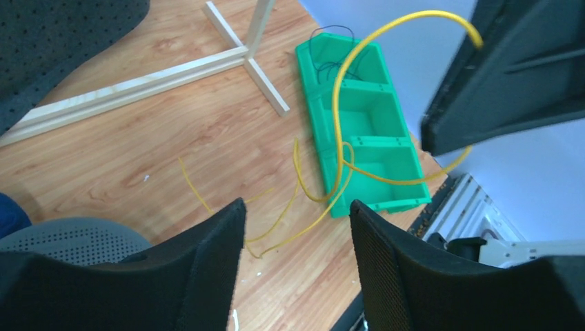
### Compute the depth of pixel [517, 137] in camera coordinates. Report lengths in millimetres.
I'd say 609 millimetres.

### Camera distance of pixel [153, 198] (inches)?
Depth: 16.9 inches.

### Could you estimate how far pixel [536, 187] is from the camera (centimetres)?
Close to 63.5 centimetres.

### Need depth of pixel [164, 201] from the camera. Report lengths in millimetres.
I'd say 434 millimetres.

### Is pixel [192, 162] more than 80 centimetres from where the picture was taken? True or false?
False

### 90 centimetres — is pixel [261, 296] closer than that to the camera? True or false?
True

